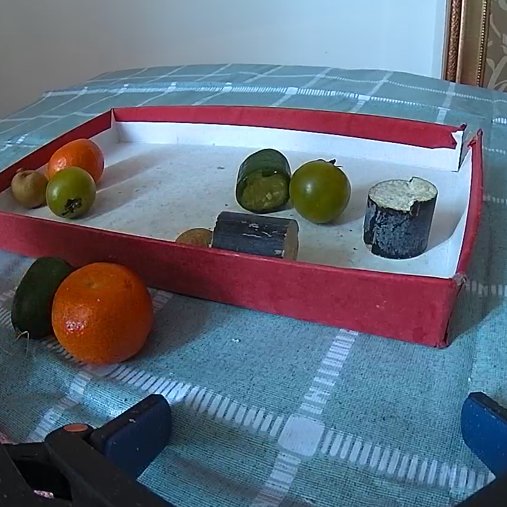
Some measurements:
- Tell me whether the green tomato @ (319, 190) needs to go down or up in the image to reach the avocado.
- down
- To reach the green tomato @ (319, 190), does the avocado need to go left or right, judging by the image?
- right
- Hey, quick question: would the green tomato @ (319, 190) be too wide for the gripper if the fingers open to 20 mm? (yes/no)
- yes
